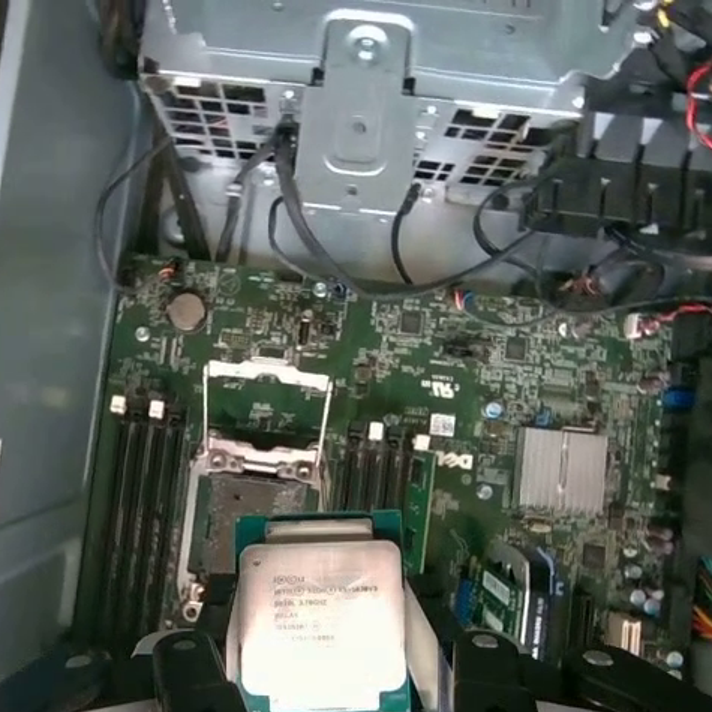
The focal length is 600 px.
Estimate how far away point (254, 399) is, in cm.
32.5
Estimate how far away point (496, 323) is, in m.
0.321
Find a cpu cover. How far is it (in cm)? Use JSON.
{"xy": [267, 402], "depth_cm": 32.4}
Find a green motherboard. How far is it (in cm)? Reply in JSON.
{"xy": [472, 373], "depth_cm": 32.3}
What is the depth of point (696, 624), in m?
0.298
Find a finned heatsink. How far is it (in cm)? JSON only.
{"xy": [559, 469], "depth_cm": 30.9}
